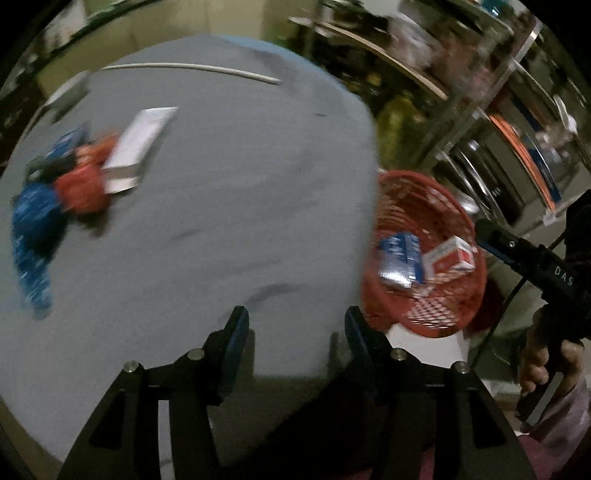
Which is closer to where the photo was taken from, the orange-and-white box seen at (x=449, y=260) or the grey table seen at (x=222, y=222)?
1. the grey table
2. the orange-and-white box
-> 1.
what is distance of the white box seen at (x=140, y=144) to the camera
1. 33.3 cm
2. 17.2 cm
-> 2.
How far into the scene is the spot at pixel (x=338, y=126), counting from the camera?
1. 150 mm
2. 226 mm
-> 2.
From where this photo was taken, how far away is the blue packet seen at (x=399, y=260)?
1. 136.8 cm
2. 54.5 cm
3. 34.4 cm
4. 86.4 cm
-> 3.
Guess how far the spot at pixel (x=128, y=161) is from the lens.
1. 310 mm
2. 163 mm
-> 2.
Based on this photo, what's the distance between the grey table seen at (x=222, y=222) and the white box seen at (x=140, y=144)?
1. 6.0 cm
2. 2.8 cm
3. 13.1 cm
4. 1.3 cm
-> 3.
